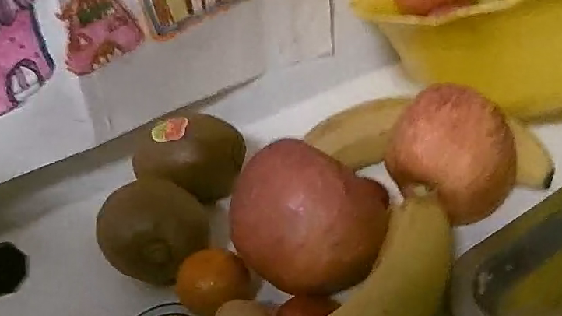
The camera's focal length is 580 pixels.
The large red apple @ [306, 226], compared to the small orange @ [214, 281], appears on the right side in the image.
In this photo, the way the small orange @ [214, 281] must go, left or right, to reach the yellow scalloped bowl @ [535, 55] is right.
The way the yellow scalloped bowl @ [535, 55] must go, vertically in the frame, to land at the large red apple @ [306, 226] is down.
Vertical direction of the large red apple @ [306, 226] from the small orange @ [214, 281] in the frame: up
